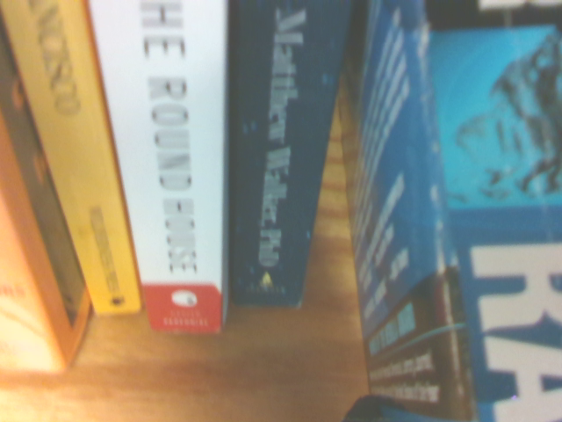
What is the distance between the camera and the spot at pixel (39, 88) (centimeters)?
9.6 cm
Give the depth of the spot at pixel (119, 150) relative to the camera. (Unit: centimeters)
10.6 cm
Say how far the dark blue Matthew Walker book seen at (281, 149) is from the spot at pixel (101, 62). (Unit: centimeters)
4.8 cm
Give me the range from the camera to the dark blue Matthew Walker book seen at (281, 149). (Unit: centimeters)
12.7 cm
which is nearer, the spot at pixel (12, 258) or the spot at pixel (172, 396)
the spot at pixel (12, 258)
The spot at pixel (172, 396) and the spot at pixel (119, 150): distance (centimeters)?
7.8 cm
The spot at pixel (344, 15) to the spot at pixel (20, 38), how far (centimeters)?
5.8 cm
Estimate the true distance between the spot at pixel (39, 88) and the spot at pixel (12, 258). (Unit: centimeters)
3.4 cm
